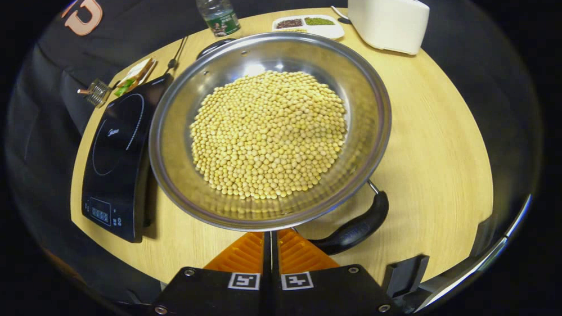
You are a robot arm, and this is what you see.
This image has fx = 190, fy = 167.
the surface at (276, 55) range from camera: 8.6 in
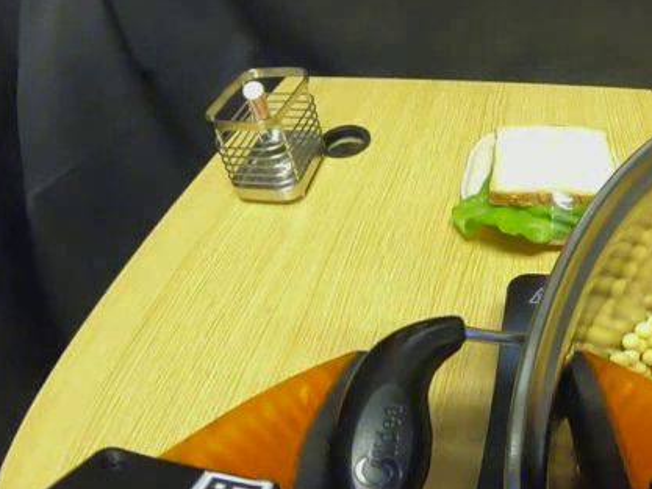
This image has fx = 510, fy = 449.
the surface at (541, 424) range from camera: 4.0 in
